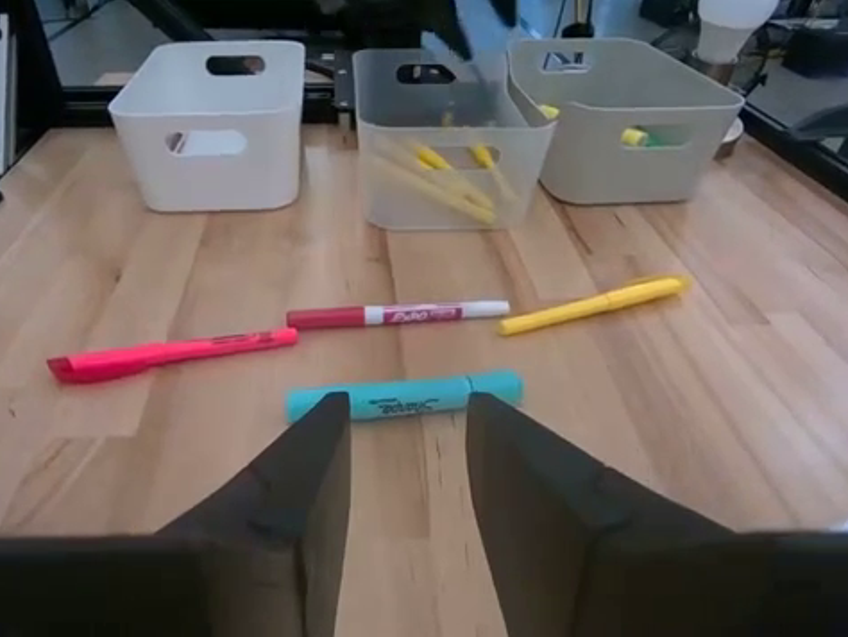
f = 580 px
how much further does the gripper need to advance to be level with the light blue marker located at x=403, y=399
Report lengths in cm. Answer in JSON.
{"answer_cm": 16.0}
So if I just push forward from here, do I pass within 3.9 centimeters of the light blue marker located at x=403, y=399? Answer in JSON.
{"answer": false}
